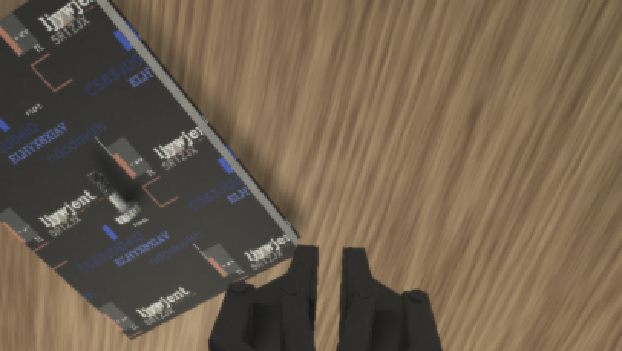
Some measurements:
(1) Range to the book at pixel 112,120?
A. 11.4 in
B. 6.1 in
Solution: A
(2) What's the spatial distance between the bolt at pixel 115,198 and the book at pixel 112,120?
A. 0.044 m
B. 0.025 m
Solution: A
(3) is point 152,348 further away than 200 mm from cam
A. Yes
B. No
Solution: A
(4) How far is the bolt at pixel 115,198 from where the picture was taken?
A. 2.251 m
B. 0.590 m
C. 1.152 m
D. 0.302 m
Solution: D
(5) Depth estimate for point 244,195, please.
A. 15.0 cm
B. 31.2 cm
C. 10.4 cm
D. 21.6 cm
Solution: B
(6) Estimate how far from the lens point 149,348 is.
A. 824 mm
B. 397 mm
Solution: B
